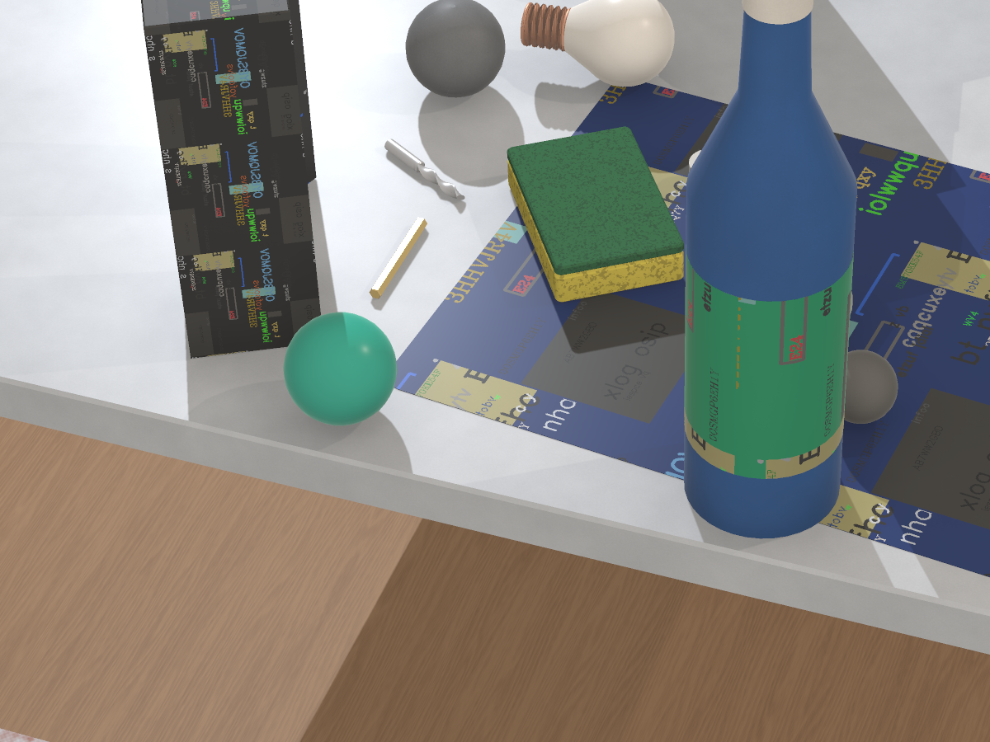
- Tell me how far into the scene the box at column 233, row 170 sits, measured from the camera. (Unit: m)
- 1.44 m.
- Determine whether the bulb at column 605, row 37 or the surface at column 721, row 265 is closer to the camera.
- The surface at column 721, row 265.
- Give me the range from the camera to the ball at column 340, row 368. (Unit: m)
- 1.44 m.
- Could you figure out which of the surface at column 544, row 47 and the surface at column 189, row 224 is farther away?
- The surface at column 544, row 47.
